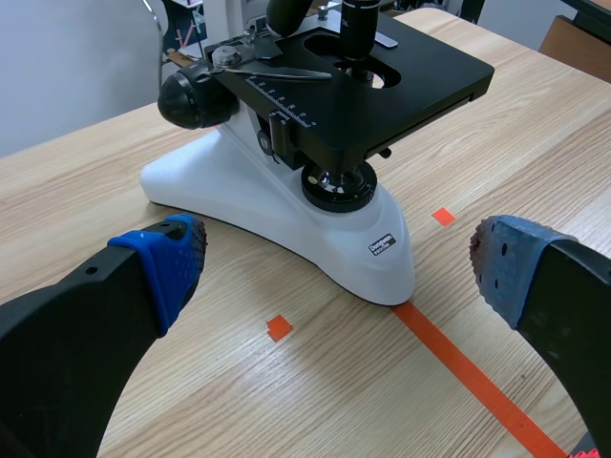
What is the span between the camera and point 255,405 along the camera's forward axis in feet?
0.946

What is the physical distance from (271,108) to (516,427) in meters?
0.291

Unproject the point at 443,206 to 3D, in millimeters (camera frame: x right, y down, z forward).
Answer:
(151, -33, 420)

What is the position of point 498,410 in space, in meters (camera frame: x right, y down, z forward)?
(0.146, 0.135, 0.287)

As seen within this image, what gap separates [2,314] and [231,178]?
0.306 m

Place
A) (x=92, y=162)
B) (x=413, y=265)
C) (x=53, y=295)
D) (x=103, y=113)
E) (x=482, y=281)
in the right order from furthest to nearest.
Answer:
(x=103, y=113)
(x=92, y=162)
(x=413, y=265)
(x=482, y=281)
(x=53, y=295)

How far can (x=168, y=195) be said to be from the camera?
39.0 cm

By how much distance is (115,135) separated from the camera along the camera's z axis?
1.624ft

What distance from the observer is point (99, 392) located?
8.0cm

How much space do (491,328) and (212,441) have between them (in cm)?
24.8

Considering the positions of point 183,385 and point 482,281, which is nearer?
point 482,281

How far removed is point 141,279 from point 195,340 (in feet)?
0.814

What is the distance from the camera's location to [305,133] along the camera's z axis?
21.8cm

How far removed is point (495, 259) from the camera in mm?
106

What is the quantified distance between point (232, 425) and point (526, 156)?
0.458m

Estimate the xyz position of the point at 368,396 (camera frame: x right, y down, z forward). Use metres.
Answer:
(0.046, 0.126, 0.293)

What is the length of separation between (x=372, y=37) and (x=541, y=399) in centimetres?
30.3

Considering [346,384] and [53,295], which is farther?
[346,384]

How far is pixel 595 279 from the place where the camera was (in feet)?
0.249

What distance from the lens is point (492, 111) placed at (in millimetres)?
539

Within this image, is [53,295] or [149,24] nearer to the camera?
[53,295]

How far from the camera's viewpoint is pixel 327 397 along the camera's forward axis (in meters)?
0.293

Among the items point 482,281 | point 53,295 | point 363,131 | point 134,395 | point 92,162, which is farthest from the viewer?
point 92,162
